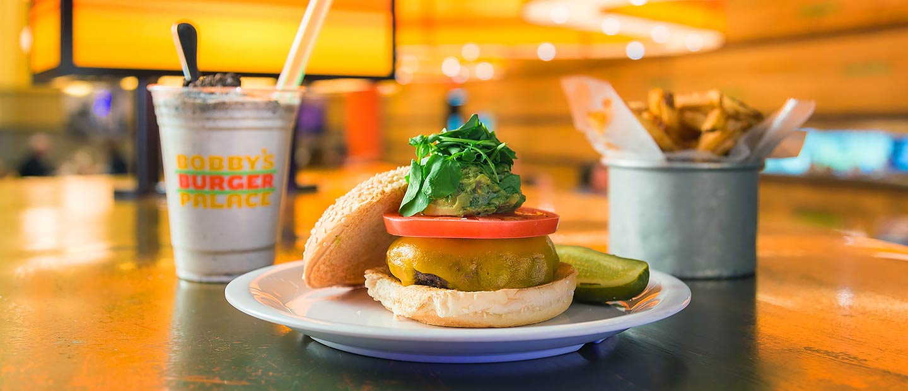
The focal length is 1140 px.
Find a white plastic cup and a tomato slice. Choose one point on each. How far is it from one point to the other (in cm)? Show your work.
White plastic cup: at (224, 174), depth ≈ 74.8 cm
Tomato slice: at (475, 224), depth ≈ 61.2 cm
Offset across the image ≈ 16.4 cm
Depth offset = 74.8 − 61.2 = 13.6 cm
Total distance = √(offset across the image² + depth offset²) = √(16.4² + 13.6²) = 21.3 cm
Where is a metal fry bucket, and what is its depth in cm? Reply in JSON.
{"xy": [685, 216], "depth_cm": 78.0}
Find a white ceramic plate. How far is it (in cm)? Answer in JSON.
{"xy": [432, 341], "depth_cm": 54.7}
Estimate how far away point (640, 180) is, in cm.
79.7
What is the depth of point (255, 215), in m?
0.76
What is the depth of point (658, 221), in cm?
78.8
